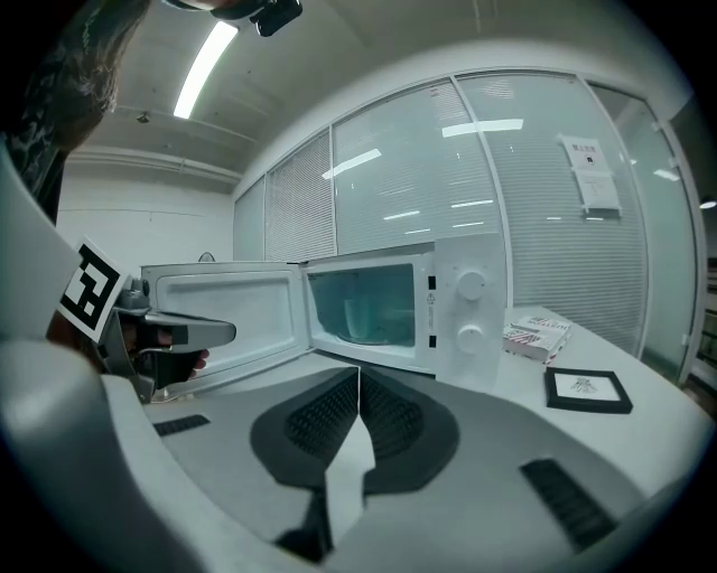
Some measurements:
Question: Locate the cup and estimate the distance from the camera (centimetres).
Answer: (x=362, y=318), 39 centimetres

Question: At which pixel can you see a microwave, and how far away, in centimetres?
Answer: (x=464, y=309), 21 centimetres

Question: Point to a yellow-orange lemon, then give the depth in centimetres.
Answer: I don't see a yellow-orange lemon.

